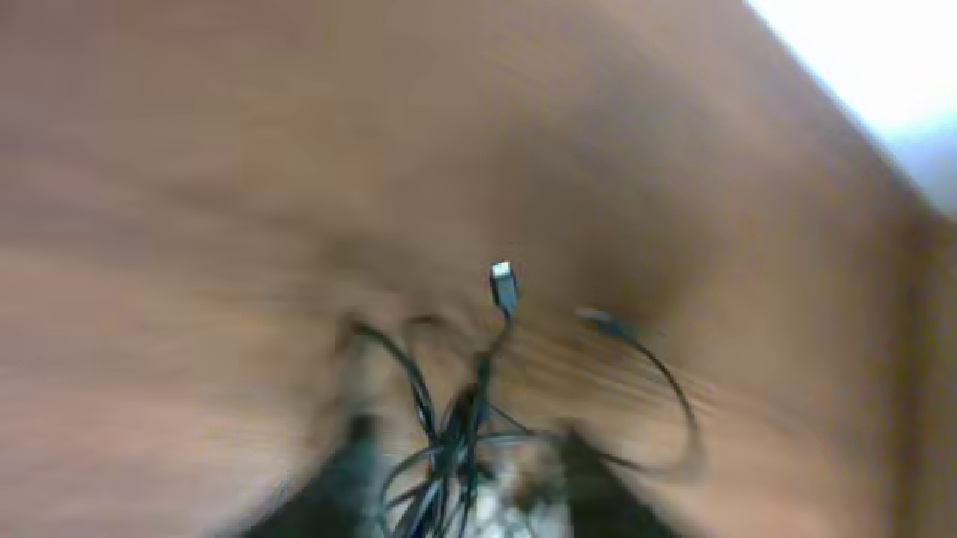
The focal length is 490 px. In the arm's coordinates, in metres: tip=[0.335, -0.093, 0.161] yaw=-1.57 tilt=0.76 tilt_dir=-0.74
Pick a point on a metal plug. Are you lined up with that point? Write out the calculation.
Metal plug: pixel (504, 281)
Going straight down, the gripper lands at: (287, 355)
Gap right in the image ≈ 0.134 m
Gap up in the image ≈ 0.043 m
Image right, in the arm's axes = (cos(yaw), sin(yaw)) = (cos(-1.57), sin(-1.57)) = (0.001, -1.000)
Image up, in the arm's axes = (-sin(yaw), cos(yaw)) = (1.000, 0.001)
Move = gap right * image right + gap up * image up = 0.134 * (0.001, -1.000) + 0.043 * (1.000, 0.001) = (0.043, -0.134) m
Goal = tip + move = (0.335, -0.093) + (0.043, -0.134) = (0.378, -0.227) m
Length of the move = sqrt(0.043^2 + (-0.134)^2) = 0.141 m
Lined up (within 0.02 m)? 0.141 >= 0.02, so no
